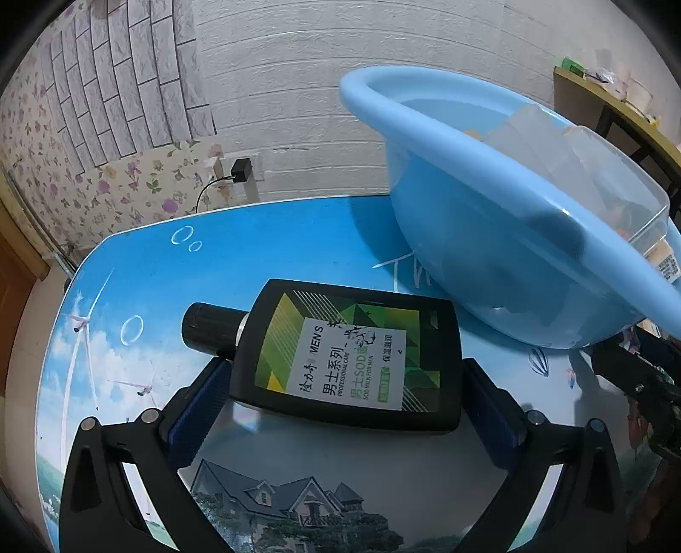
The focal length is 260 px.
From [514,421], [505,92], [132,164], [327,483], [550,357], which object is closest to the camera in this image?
[514,421]

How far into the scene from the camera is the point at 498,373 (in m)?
0.110

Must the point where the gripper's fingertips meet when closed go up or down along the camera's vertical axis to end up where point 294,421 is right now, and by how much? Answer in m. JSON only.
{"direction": "down", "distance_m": 0.024}

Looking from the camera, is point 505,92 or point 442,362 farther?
point 505,92

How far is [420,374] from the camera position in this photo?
0.087 meters

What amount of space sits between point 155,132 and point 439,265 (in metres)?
0.798

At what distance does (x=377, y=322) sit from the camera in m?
0.099

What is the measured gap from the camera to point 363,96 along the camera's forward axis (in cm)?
6.8

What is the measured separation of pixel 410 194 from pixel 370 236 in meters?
0.062

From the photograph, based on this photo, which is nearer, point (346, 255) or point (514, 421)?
point (514, 421)

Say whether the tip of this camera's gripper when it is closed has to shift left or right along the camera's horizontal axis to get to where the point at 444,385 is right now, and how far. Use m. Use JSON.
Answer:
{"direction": "right", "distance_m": 0.037}

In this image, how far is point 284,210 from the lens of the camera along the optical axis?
0.595 ft

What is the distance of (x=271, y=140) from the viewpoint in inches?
22.93

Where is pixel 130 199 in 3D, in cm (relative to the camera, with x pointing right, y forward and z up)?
(-75.4, 66.2, 30.3)

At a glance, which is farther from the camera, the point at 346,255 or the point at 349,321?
the point at 346,255

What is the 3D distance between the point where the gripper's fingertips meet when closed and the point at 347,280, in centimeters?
4.0

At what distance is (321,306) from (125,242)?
201 mm

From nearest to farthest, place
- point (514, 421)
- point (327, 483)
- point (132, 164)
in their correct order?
point (514, 421), point (327, 483), point (132, 164)

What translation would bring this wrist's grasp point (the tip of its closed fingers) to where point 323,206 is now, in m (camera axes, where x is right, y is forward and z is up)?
(-0.014, 0.053, 0.091)

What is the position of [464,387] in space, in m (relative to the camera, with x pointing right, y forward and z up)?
(0.051, 0.094, -0.043)

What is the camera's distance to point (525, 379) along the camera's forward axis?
4.19 inches

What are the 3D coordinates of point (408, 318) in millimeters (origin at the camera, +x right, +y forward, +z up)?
(26, 101, -13)

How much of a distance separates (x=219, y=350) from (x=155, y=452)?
56mm

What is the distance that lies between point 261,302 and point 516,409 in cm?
10.4

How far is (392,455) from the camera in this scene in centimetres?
9.1

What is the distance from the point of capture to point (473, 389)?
8.7 cm

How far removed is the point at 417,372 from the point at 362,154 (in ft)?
2.165
